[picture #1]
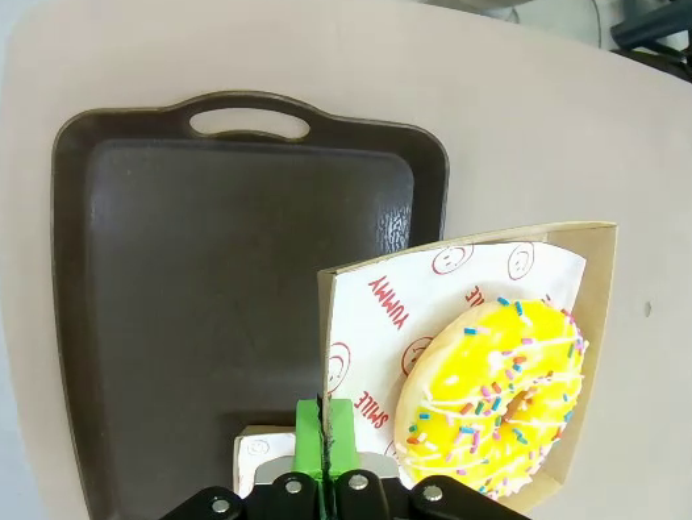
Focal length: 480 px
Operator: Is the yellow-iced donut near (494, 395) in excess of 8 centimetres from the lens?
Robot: Yes
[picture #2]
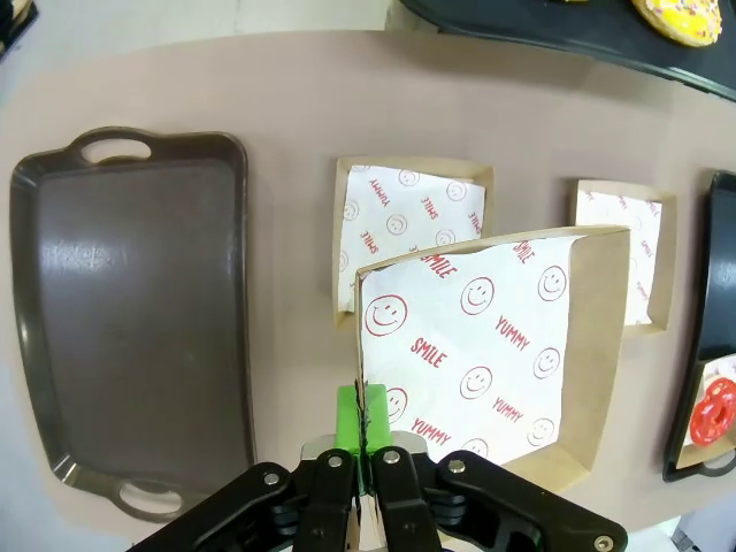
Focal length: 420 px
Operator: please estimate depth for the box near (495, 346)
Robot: 17.9 centimetres
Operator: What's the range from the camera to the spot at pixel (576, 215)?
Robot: 35.5 centimetres
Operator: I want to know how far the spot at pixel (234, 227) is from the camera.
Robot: 35.6 centimetres
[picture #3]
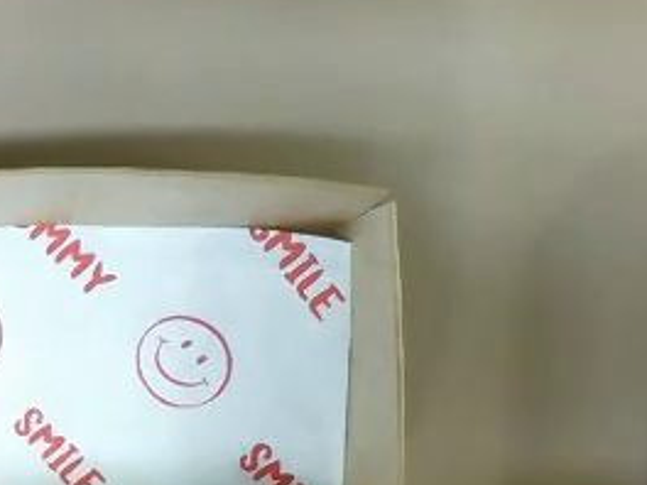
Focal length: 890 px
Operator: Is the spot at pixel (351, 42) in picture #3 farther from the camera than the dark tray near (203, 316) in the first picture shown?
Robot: No
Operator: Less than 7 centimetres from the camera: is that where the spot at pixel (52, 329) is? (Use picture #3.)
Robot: No
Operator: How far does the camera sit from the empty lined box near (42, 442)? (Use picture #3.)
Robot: 16.4 centimetres
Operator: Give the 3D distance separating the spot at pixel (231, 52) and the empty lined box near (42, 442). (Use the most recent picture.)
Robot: 8.2 centimetres
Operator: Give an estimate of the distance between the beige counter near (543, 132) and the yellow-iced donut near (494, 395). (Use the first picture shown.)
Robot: 28.7 centimetres
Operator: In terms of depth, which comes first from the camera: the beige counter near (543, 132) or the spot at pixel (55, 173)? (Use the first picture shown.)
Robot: The spot at pixel (55, 173)
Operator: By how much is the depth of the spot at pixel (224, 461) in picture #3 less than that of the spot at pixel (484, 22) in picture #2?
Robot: 4.8 centimetres
